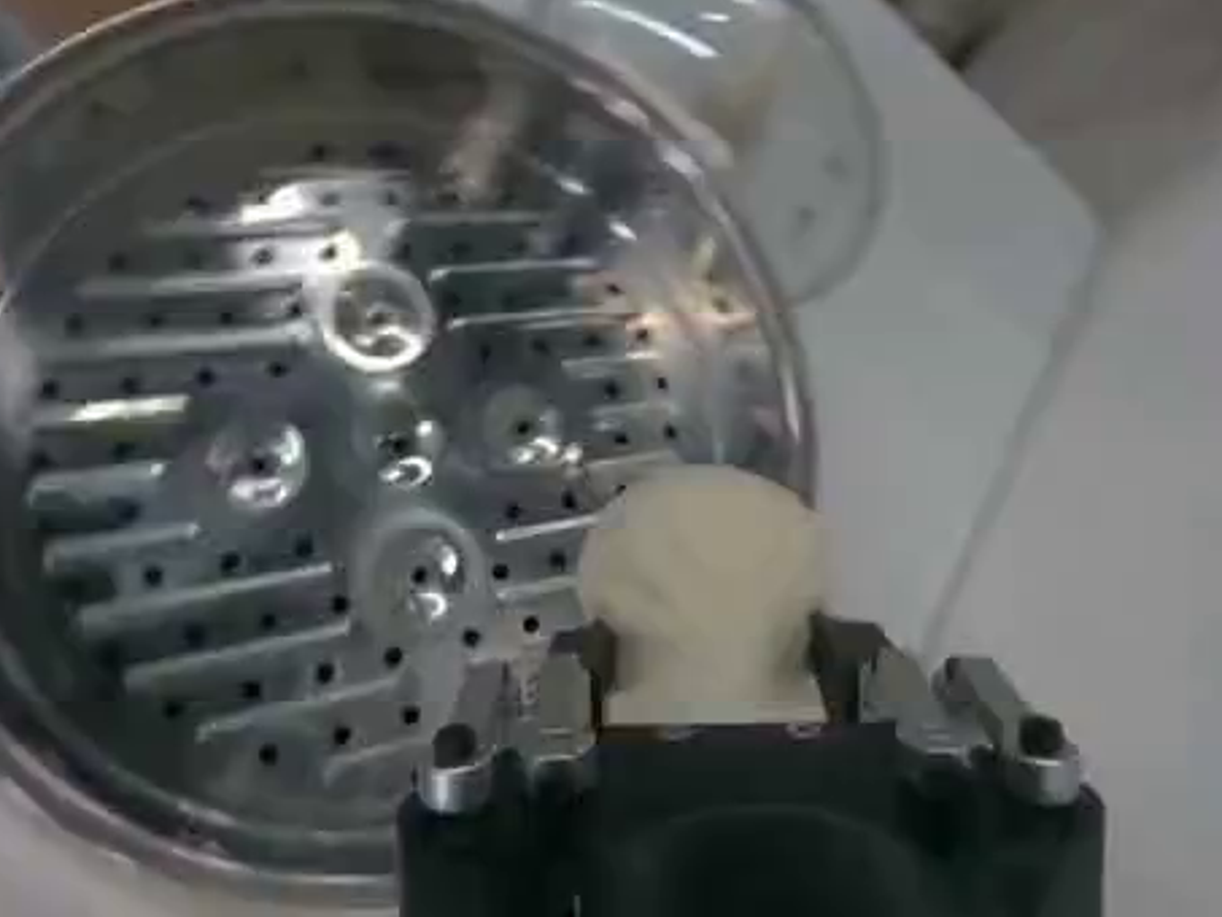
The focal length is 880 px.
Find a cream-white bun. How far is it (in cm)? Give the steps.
Position in the image: (700, 586)
Endpoints: (584, 594), (824, 594)
Apparent span = 824 - 584 = 240 px
True span ≈ 5.1 cm
Distance = focal length * true span / apparent span = 880 * 5.1 / 240 = 18.7 cm
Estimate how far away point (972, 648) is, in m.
0.56
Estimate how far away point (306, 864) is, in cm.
25.5
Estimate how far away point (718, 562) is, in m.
0.18
